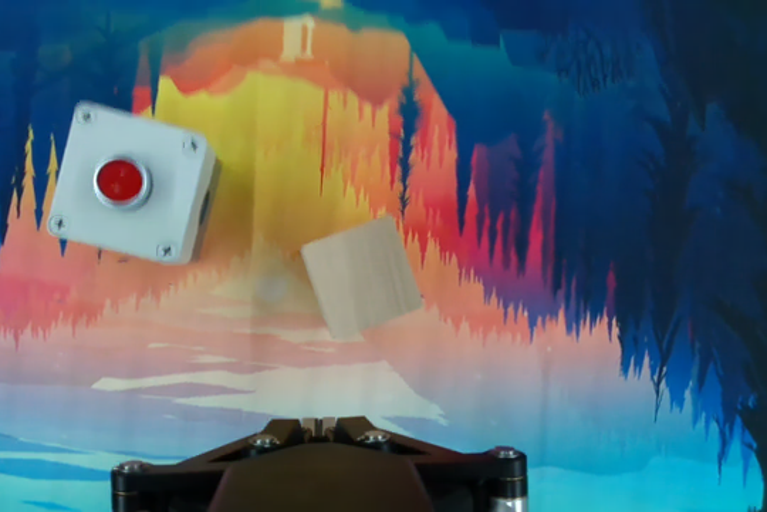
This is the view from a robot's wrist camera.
What's the block near (357,262)'s width?
(a) 0.030 meters (b) 0.059 meters (c) 0.115 meters
=> (b) 0.059 meters
Find the distance between the block near (357,262) and the camera.
(a) 0.842 meters (b) 0.178 meters (c) 0.082 meters (d) 0.387 meters
=> (d) 0.387 meters
